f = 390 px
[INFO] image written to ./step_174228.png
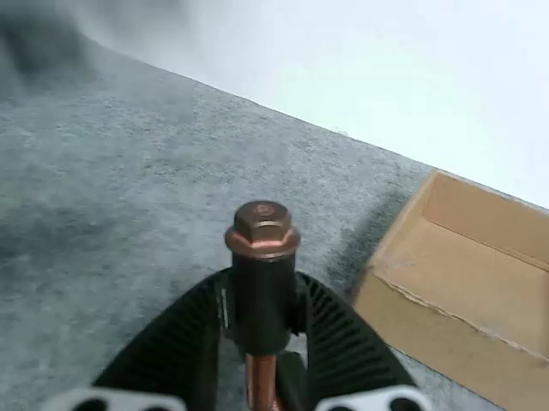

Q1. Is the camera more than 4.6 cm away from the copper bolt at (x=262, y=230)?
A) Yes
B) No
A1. A

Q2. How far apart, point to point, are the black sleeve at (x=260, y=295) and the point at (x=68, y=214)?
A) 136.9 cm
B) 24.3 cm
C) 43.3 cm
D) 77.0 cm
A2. B

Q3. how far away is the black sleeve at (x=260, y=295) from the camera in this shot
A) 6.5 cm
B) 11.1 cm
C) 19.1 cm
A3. B

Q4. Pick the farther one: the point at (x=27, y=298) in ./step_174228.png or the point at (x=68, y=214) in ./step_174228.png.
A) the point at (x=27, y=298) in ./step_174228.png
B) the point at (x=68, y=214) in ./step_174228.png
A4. B

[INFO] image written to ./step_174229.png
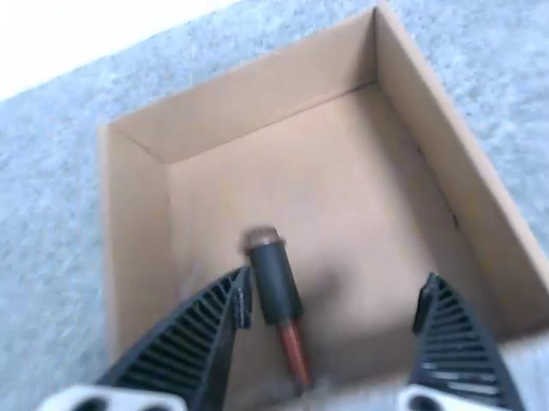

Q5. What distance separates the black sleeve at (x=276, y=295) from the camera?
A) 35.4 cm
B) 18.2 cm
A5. B

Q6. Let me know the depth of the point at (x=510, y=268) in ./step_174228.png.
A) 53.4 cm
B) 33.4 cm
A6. B

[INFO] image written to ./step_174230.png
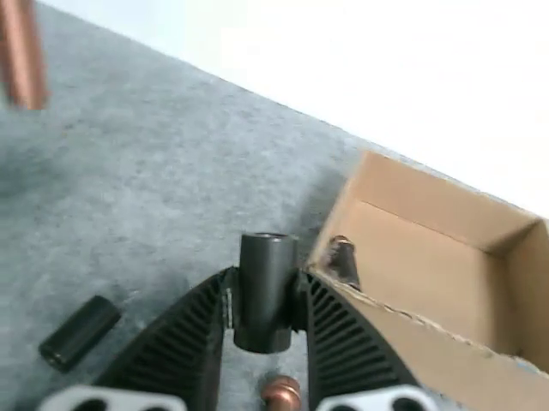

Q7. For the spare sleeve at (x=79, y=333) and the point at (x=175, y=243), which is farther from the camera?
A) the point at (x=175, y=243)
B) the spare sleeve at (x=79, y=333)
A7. A

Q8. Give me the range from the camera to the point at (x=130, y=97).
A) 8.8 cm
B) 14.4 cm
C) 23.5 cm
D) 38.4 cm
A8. D

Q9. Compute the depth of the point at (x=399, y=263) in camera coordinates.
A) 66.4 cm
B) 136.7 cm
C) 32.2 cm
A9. C

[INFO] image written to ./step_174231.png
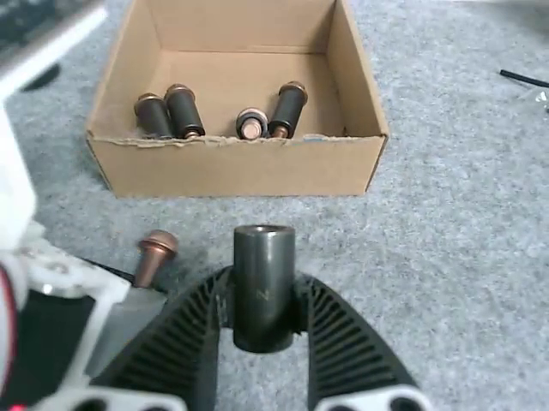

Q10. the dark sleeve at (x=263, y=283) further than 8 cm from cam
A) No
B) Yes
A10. B

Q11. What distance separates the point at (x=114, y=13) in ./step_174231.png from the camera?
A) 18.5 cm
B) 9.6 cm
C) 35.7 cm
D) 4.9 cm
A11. C

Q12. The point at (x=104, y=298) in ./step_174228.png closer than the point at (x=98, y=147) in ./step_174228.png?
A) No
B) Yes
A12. B

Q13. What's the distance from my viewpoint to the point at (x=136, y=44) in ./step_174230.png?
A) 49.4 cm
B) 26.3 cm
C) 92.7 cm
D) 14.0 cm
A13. A

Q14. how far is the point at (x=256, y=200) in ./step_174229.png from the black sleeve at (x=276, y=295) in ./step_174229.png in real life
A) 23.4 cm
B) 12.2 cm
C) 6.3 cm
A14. C

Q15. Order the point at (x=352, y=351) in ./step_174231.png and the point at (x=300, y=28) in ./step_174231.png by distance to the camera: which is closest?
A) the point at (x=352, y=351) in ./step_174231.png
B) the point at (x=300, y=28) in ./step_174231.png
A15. A

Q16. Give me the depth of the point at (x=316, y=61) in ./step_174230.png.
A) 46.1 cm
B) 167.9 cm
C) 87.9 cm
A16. A

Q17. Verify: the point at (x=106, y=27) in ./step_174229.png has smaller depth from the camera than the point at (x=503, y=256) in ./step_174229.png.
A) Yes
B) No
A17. B

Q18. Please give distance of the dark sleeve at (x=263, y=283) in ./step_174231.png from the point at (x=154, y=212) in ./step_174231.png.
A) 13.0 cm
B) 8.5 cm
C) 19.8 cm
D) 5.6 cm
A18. A

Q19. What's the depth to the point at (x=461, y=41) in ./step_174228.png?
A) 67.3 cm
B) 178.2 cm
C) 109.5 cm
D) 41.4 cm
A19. D

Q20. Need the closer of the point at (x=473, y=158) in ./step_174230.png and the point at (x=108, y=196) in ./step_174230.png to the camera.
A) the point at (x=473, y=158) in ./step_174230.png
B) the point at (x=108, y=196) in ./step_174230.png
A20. B

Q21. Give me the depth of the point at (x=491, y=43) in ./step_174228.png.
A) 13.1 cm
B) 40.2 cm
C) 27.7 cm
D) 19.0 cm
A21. B

